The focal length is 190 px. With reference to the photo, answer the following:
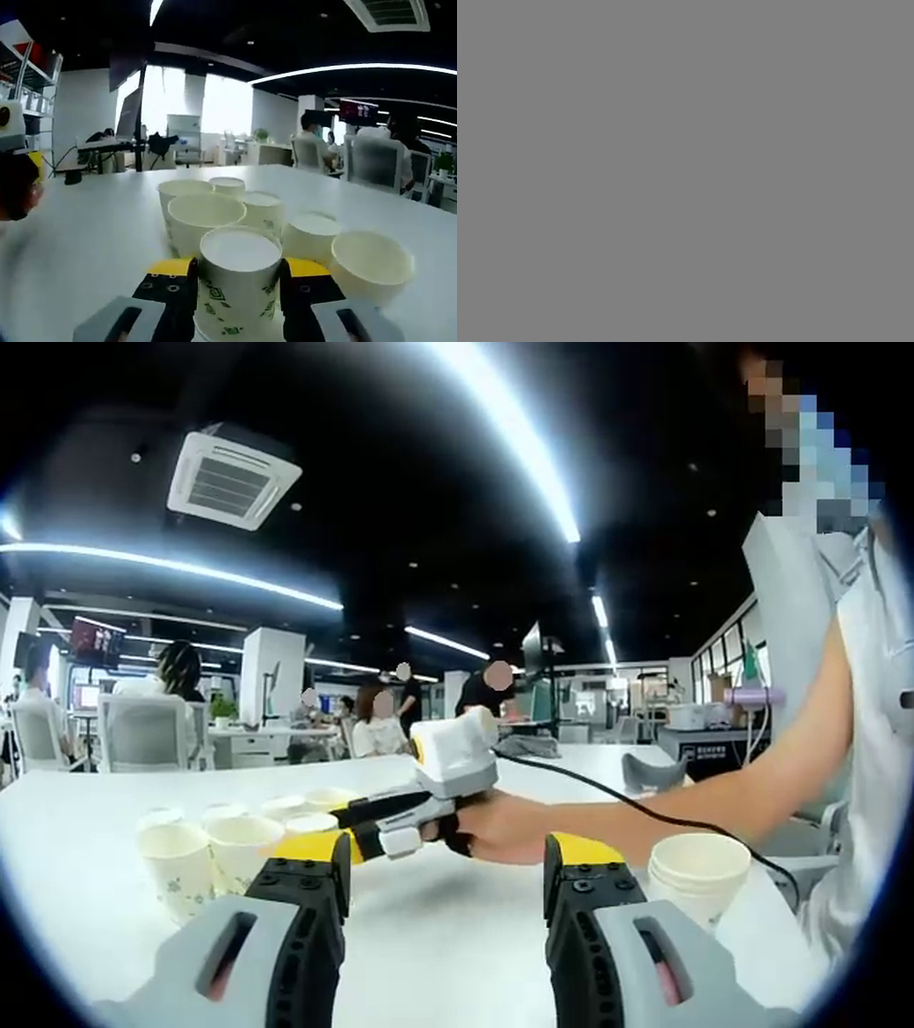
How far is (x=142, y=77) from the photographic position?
30.61 inches

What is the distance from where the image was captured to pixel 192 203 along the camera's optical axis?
182 millimetres

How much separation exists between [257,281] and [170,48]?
4.333 m

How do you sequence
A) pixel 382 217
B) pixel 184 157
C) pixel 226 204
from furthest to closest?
pixel 184 157, pixel 382 217, pixel 226 204

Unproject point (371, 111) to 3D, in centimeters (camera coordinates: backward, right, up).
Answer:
(-199.0, 202.7, 86.7)

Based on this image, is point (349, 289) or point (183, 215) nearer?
point (349, 289)

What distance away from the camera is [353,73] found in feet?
10.995

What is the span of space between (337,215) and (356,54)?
3843 mm

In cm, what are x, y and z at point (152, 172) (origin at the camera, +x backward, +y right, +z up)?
(-68.2, -29.5, -0.4)

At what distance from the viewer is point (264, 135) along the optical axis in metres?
4.376

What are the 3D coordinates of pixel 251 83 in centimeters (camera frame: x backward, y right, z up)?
(-532.5, 70.4, 272.4)

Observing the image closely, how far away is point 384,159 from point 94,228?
4.167 feet

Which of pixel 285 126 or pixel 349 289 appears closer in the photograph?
pixel 349 289

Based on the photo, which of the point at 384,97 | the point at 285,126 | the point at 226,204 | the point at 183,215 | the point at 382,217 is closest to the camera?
the point at 183,215

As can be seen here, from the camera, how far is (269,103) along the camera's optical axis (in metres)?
5.924

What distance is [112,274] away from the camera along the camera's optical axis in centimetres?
15.7

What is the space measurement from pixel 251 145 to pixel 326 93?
3.606 metres

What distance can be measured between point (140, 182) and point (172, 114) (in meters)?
4.124

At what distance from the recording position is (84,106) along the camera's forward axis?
328.4cm

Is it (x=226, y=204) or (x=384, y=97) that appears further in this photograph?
(x=384, y=97)

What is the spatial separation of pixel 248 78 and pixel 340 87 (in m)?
2.847

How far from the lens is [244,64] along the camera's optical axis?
4.124 metres

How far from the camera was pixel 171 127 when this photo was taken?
13.823ft
